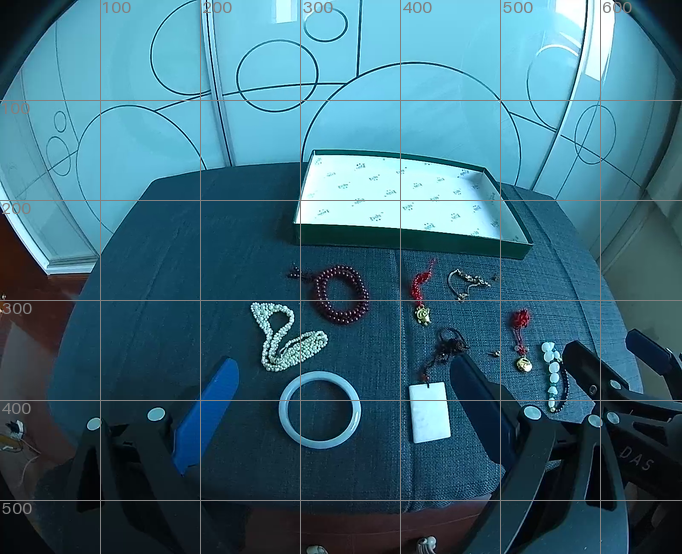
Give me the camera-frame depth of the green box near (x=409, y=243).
about 31.1 cm
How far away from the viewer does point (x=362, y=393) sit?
about 21.8 cm
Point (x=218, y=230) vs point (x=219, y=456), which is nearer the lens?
point (x=219, y=456)
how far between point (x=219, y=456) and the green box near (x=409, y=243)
about 30.9 cm
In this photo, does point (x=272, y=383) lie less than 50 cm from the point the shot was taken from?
yes
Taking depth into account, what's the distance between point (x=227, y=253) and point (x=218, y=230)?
about 5.5 cm
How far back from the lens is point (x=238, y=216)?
about 35.6 cm
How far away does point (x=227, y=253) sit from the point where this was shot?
about 31.1 cm
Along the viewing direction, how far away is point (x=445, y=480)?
about 16.6 cm
